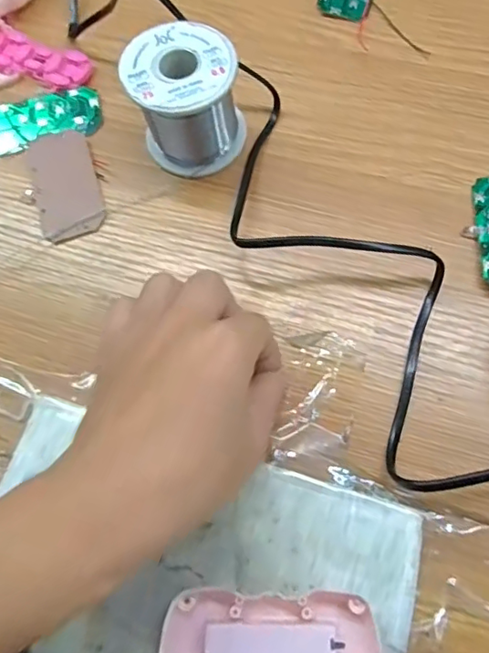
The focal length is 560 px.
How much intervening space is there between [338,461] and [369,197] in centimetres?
15.4

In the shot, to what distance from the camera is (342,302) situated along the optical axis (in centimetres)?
30.5

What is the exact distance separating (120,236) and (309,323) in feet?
0.401

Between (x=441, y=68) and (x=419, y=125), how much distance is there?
0.157 ft

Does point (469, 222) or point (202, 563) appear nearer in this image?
point (202, 563)

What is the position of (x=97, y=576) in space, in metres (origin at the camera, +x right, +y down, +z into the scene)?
(-0.046, 0.078, 0.191)

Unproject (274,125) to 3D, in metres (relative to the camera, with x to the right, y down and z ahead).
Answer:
(0.019, -0.129, 0.341)

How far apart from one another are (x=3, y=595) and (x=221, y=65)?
0.820 ft

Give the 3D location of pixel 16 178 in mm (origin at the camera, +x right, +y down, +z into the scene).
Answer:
(-139, -92, 343)

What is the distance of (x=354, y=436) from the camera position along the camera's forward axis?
0.932 ft

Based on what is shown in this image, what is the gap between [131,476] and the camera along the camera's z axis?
19.8 centimetres

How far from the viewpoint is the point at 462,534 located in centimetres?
26.4

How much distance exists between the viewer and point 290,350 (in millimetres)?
297

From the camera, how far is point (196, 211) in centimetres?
33.1

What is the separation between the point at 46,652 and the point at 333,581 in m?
0.127

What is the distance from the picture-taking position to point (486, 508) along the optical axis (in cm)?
26.7

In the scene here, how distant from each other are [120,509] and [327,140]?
0.804 feet

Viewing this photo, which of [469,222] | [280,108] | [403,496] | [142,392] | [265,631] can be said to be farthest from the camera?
[280,108]

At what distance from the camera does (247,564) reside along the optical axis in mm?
266

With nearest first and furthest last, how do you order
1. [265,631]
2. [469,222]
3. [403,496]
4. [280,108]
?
[265,631], [403,496], [469,222], [280,108]

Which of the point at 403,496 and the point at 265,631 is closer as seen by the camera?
the point at 265,631

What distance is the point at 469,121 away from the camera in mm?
328

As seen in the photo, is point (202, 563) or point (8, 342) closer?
point (202, 563)
